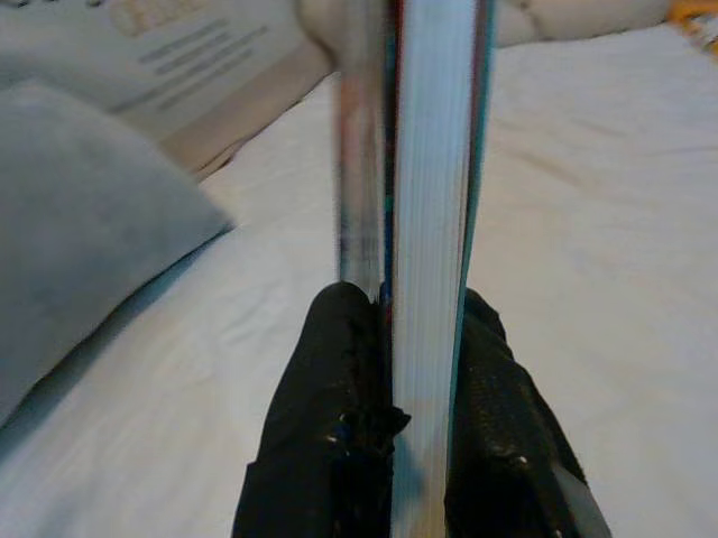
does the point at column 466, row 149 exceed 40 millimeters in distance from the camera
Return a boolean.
true

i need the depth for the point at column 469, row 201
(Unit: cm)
Around 6.2 centimeters.

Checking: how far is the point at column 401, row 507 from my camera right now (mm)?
Somewhere near 70 millimeters.

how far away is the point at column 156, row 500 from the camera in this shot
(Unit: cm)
It's 28.9 centimeters away.

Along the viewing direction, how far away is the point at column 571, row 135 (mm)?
The camera is 586 millimeters from the point at column 571, row 135.

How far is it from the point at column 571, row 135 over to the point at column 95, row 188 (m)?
0.548 meters

